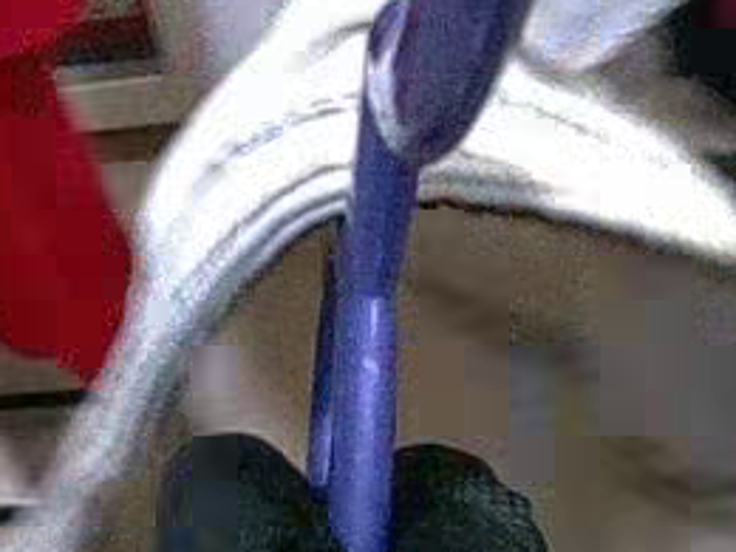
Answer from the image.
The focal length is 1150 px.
Prompt: Depth estimate for point (x=1, y=270), please.
Response: 782 mm

Prompt: Depth estimate for point (x=443, y=479), please.
Response: 83 mm

Prompt: Depth estimate for point (x=12, y=72), please.
Response: 630 mm

